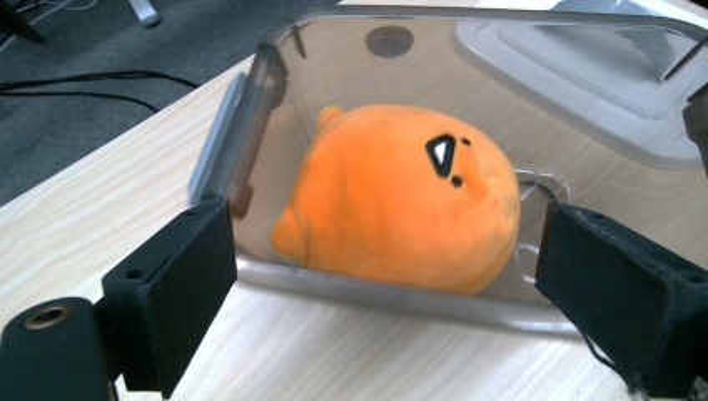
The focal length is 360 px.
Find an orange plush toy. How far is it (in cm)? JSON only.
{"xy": [401, 221], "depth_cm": 17.3}
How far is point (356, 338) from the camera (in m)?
0.25
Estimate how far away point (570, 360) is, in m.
0.23
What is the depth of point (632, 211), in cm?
27.4
